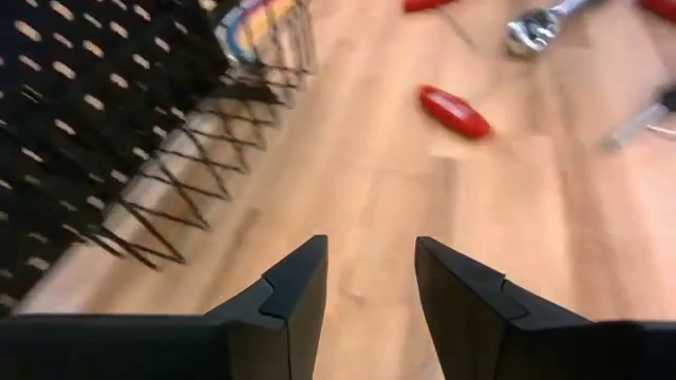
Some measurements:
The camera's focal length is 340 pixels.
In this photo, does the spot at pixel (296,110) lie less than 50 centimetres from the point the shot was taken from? yep
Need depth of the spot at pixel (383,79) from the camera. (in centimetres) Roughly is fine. Somewhere near 34 centimetres.
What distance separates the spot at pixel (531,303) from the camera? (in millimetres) Around 63 millimetres.
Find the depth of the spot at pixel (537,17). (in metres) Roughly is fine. It's roughly 0.31 metres from the lens.
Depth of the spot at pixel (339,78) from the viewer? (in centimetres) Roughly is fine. It's 36 centimetres away.
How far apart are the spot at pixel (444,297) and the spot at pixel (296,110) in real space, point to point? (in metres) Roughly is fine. Best guess: 0.28 metres.
